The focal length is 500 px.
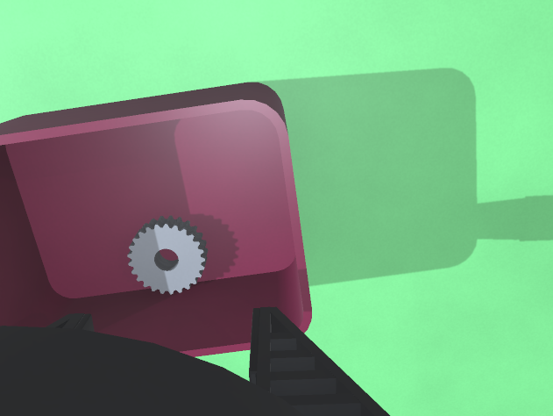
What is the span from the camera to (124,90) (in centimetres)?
16.2

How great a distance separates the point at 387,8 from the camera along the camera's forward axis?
155mm

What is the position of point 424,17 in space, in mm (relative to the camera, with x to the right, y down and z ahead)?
(46, -59, 156)

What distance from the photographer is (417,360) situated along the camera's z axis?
19.7 centimetres

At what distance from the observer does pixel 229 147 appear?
0.165 m

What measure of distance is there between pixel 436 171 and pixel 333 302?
61 millimetres

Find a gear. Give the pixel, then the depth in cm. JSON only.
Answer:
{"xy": [161, 267], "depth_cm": 17.2}

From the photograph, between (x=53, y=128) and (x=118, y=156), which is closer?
(x=53, y=128)

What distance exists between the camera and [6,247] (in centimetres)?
15.7

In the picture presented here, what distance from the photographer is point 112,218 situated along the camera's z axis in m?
0.173

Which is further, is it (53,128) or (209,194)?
(209,194)

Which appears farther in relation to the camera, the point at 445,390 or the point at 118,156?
the point at 445,390

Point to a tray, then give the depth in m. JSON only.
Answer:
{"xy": [138, 180], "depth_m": 0.169}

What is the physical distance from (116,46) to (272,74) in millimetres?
50

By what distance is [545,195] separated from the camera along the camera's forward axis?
17.5 cm

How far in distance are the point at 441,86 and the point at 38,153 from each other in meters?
0.133

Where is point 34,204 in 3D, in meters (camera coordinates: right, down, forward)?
(-0.082, -0.001, 0.171)

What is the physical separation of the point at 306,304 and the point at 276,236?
0.043 m

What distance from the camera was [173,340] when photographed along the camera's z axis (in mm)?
148
